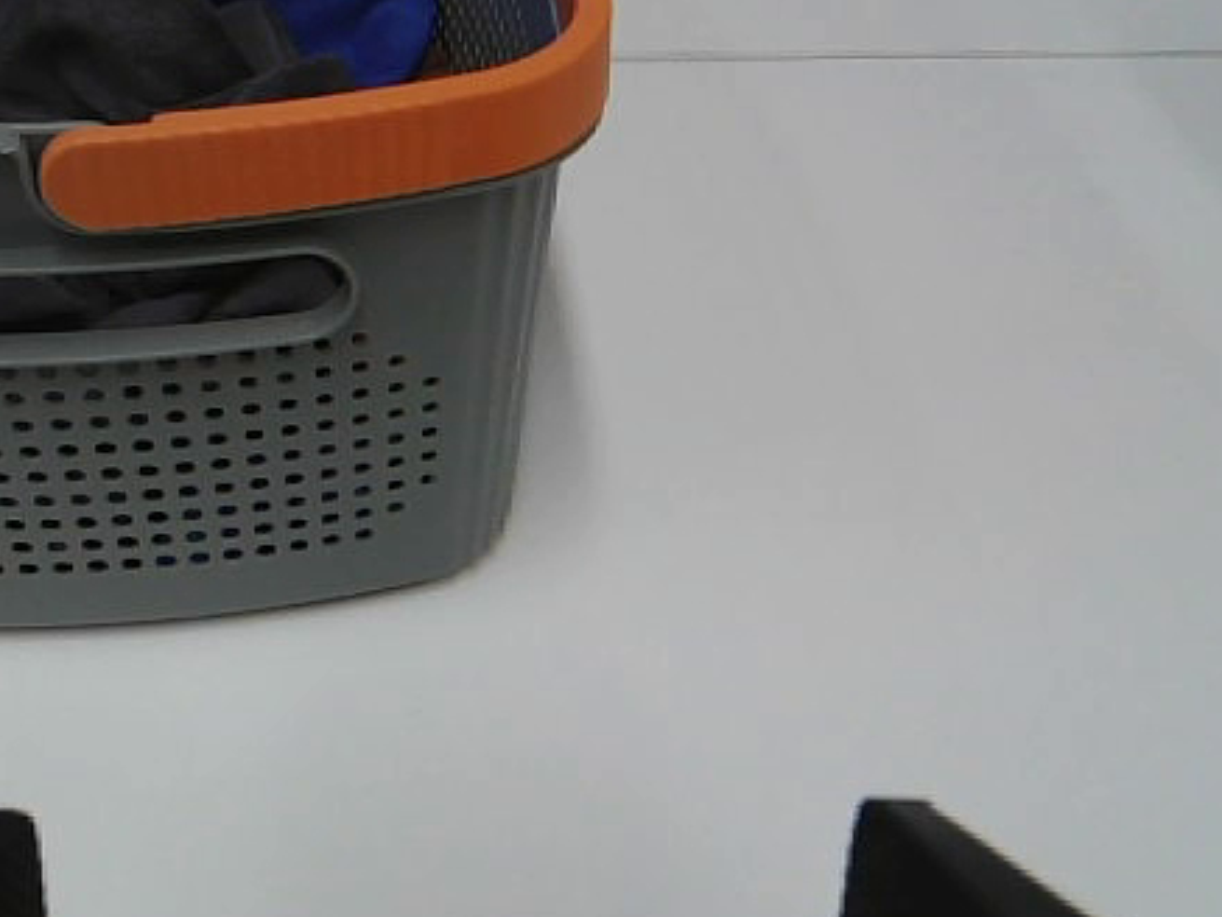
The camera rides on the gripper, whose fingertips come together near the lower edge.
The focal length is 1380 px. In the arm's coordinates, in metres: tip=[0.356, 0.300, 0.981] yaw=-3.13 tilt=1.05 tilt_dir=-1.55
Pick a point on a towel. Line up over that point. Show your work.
Towel: at (113, 46)
Going straight down, the gripper lands: below the image
Offset right in the image: about -0.107 m
Offset up in the image: about 0.371 m
Image right, in the arm's axes = (cos(yaw), sin(yaw)) = (cos(-3.13), sin(-3.13)) = (-1.000, -0.012)
Image up, in the arm's axes = (-sin(yaw), cos(yaw)) = (0.012, -1.000)
Move = offset right * image right + offset up * image up = -0.107 * (-1.000, -0.012) + 0.371 * (0.012, -1.000) = (0.111, -0.370) m
Target = tip + move = (0.356, 0.300) + (0.111, -0.370) = (0.467, -0.070) m
Length of the move = sqrt(0.111^2 + (-0.370)^2) = 0.386 m
Lined up before the move (within 0.02 m)? 0.386 >= 0.02, so no
